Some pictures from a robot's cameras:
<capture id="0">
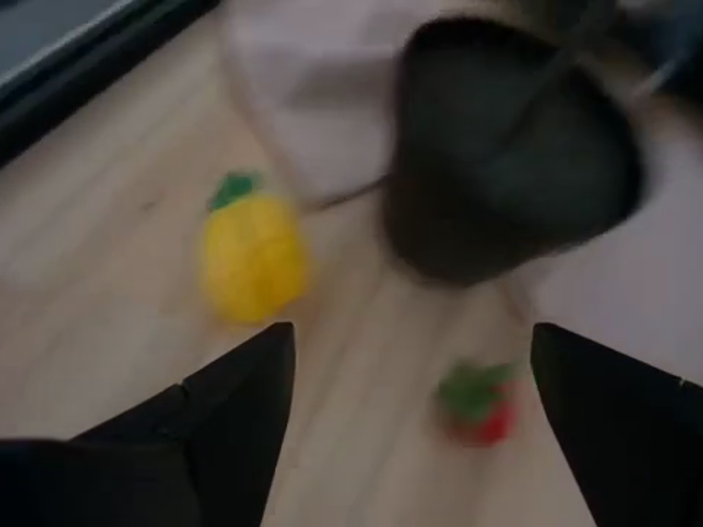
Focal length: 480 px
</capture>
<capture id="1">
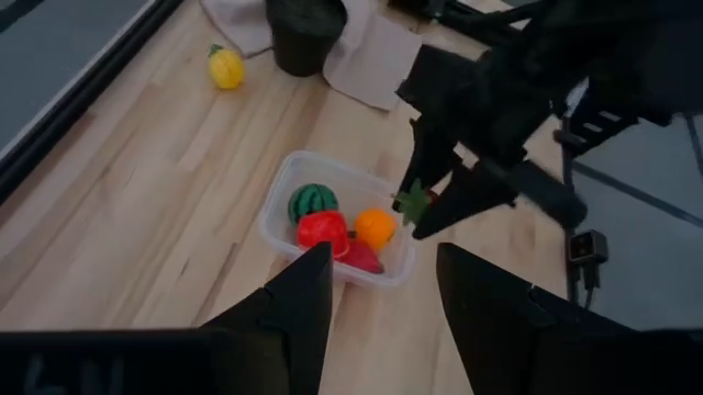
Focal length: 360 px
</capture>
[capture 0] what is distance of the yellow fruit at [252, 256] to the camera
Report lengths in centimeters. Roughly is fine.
about 19 cm
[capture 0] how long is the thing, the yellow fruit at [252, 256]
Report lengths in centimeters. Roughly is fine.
about 7 cm
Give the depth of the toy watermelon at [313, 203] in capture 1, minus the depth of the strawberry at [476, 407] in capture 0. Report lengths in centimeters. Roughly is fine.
21 cm
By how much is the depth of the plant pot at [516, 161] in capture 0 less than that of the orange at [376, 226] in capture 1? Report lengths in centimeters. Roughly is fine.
25 cm
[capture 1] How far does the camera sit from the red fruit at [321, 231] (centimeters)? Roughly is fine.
about 38 cm
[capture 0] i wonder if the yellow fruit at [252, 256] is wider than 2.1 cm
yep
